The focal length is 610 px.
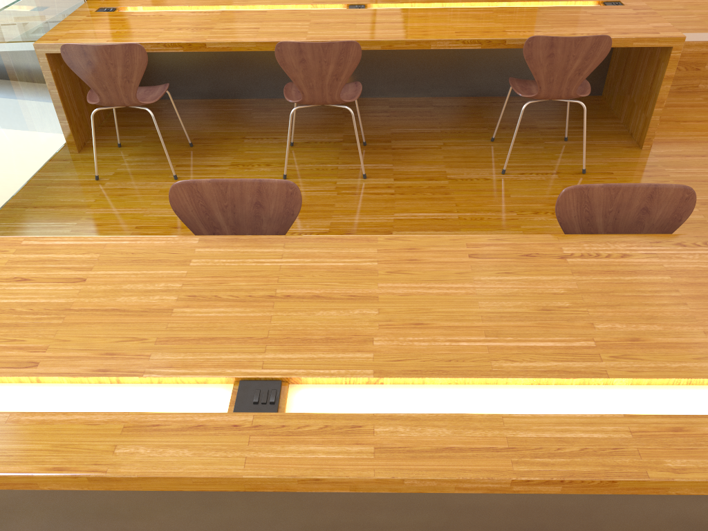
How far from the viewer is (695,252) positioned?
1619mm

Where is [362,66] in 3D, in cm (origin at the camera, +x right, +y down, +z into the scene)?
(5, -124, 380)

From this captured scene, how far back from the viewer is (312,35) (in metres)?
3.05

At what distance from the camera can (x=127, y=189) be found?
3.09 meters

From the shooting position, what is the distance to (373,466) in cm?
113

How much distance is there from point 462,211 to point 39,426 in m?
2.09

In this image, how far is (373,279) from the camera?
155 centimetres

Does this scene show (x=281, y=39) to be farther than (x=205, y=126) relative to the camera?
No

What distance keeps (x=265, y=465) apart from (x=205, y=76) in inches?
127

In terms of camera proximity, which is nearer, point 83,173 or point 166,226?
point 166,226

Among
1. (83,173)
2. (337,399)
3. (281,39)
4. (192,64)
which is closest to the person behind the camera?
(337,399)

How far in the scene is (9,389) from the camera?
51.9 inches

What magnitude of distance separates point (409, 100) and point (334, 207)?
51.3 inches

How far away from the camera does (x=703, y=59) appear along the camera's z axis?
377 cm

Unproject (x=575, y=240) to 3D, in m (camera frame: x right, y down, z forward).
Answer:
(0.60, -0.07, 1.67)

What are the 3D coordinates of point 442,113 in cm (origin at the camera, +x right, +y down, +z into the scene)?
(54, -93, 373)

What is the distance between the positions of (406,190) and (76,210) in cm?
160

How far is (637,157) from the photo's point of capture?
325cm

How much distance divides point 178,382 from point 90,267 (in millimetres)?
494

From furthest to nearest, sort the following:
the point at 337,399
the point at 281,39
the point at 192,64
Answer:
1. the point at 192,64
2. the point at 281,39
3. the point at 337,399

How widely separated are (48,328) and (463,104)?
2.99 metres

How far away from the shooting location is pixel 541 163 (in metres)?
3.22

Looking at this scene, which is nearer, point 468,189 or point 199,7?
point 468,189
